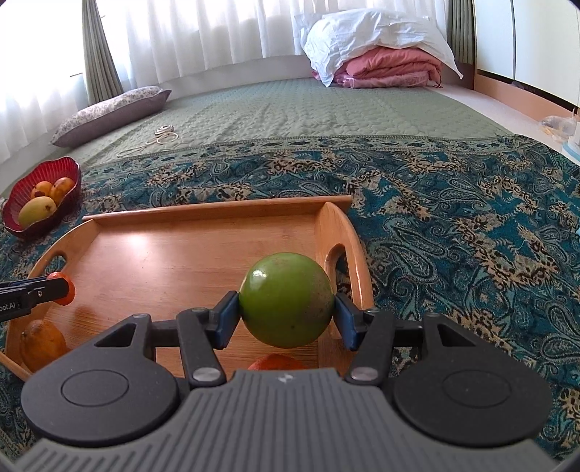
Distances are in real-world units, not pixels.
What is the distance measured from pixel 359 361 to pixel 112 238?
0.343 meters

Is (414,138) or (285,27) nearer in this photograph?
(414,138)

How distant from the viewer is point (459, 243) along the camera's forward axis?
24.3 centimetres

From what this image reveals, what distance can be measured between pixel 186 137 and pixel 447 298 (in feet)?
2.214

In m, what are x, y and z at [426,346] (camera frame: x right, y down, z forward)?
(0.041, 0.033, 0.066)

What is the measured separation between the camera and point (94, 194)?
17.08 inches

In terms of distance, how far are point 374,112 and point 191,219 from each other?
601 mm

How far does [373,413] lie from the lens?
43 millimetres

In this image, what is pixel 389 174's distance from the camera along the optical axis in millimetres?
373

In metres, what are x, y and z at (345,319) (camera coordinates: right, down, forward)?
(0.024, 0.037, 0.108)

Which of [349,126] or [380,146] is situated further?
[349,126]

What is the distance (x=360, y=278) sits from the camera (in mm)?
175

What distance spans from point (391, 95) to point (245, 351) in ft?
3.276

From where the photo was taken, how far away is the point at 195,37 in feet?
3.933

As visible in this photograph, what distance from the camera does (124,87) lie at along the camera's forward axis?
1.347m

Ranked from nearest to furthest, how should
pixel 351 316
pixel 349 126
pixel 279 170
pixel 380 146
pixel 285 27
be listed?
1. pixel 351 316
2. pixel 279 170
3. pixel 380 146
4. pixel 349 126
5. pixel 285 27

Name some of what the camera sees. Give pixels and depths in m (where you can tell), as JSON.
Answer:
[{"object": "red bowl", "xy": [62, 167], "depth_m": 0.442}, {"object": "yellow-orange fruit", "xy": [42, 345]}, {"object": "orange", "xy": [276, 363], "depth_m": 0.125}]

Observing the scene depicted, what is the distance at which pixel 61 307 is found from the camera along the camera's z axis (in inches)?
8.38
